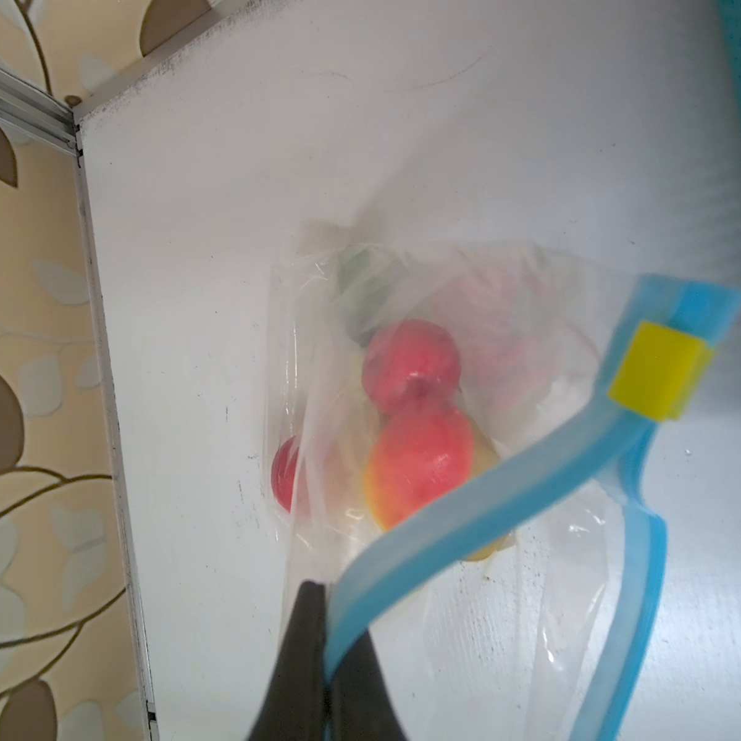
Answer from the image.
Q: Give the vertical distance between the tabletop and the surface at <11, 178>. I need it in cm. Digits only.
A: 3.7
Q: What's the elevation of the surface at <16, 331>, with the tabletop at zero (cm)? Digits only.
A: 5.0
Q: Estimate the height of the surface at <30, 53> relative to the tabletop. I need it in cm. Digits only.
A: 4.9
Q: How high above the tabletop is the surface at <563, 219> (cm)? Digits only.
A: 0.0
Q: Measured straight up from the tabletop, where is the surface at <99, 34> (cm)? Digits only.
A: 2.4
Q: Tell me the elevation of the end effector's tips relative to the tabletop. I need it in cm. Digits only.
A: 22.9
